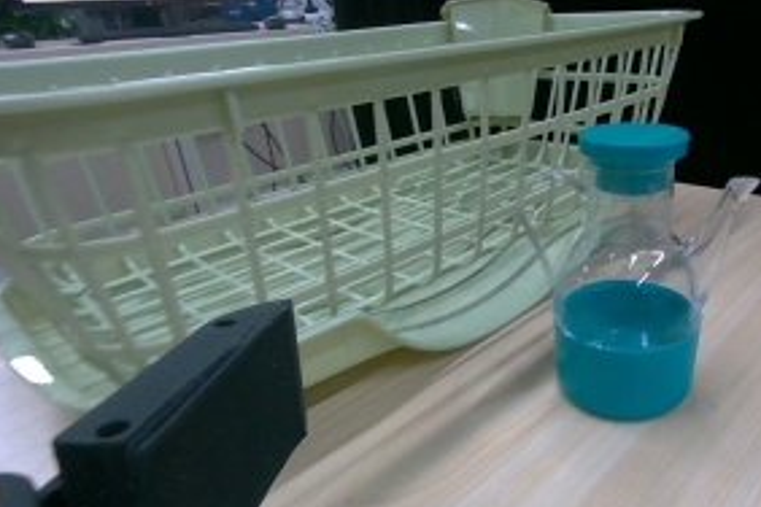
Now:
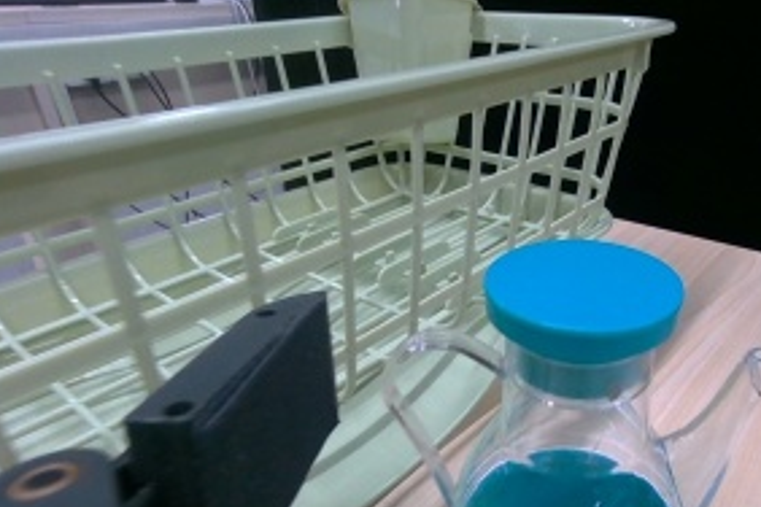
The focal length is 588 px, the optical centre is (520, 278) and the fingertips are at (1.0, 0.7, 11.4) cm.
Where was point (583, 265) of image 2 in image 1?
[633, 130]
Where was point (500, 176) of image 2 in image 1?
[573, 115]
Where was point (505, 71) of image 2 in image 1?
[575, 39]
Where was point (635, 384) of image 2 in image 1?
[662, 189]
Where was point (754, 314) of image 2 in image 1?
out of view
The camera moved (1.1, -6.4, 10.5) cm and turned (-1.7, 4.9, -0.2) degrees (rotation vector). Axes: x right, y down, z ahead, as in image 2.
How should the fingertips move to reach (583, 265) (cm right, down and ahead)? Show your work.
Match in image 1: (633, 130)
Lens distortion: small
Without the rotation = (633, 130) rotated by (1.7, -4.9, 0.2) degrees = (583, 114)
Disparity in y = 114 - 265 = -151 px
Pixels from centre = 114 - 278 = -164 px
Depth = (focal length * move down - pixels from centre * move ahead) / disparity = (588 * (-6.4) - (-164) * 10.5) / (-151) = (-3763.2 - (-1722)) / (-151) = -2041.2 / (-151) = 13.5 cm
Right of the camera = (x - centre x) * depth / focal length = (583 - 520) * 13.5 / 588 = 1.4 cm
Down from the camera = (y - centre y) * depth / focal length = (265 - 278) * 13.5 / 588 = -0.3 cm
From the fingertips = (right, down, depth) - fingertips = (1.4, -0.3, 13.5) - (1.0, 0.7, 11.4) = (0.4, -1.0, 2.1) cm
Between the fingers? no
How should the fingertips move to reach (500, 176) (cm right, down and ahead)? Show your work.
Match in image 1: (573, 115)
Lens distortion: small
Without the rotation = (573, 115) rotated by (1.7, -4.9, 0.2) degrees = (523, 97)
Disparity in y = 97 - 176 = -79 px
Pixels from centre = 97 - 278 = -181 px
Depth = (focal length * move down - pixels from centre * move ahead) / disparity = (588 * (-6.4) - (-181) * 10.5) / (-79) = (-3763.2 - (-1900.5)) / (-79) = -1862.7 / (-79) = 23.6 cm
Right of the camera = (x - centre x) * depth / focal length = (500 - 520) * 23.6 / 588 = -0.8 cm
Down from the camera = (y - centre y) * depth / focal length = (176 - 278) * 23.6 / 588 = -4.1 cm
From the fingertips = (right, down, depth) - fingertips = (-0.8, -4.1, 23.6) - (1.0, 0.7, 11.4) = (-1.8, -4.8, 12.2) cm
Between the fingers? no
